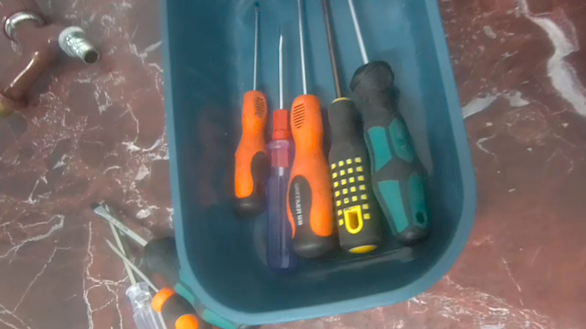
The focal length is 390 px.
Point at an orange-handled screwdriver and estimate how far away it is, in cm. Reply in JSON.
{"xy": [253, 163], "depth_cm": 26.0}
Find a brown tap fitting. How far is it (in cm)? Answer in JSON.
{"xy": [40, 38], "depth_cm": 34.8}
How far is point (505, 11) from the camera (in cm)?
25.1
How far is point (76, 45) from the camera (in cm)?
33.6
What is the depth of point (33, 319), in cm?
33.0
